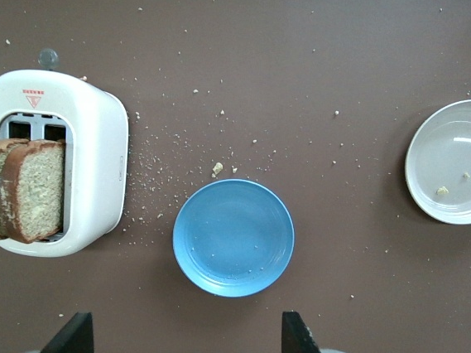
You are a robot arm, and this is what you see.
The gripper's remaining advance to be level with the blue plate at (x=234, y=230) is 0.375m.
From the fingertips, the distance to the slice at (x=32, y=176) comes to 0.249m.
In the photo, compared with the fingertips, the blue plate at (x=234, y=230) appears higher.
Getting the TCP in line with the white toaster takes 0.188m left and 0.149m up.
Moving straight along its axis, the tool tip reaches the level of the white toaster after 0.209m.
